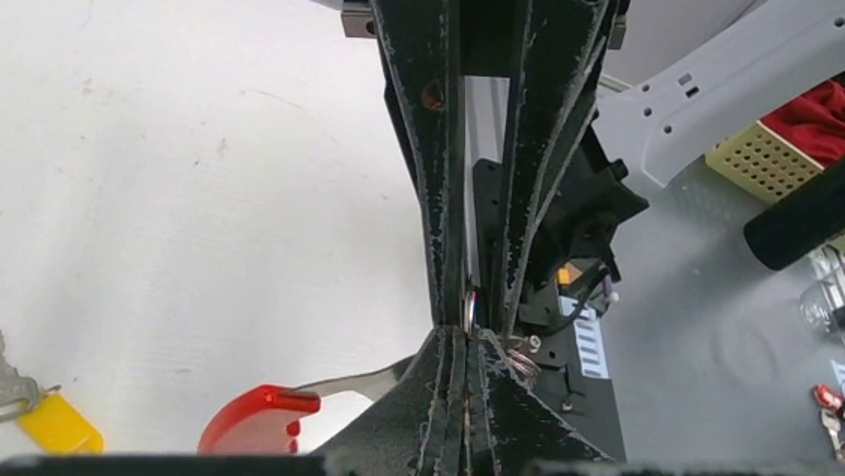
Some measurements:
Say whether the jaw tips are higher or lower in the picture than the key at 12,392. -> Higher.
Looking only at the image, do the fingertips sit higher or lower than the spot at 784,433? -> Higher.
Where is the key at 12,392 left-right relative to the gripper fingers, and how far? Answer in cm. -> Left 23.5 cm.
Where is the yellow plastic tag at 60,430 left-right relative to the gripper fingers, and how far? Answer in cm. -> Left 21.1 cm.
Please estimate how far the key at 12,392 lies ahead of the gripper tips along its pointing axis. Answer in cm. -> Around 7.7 cm.
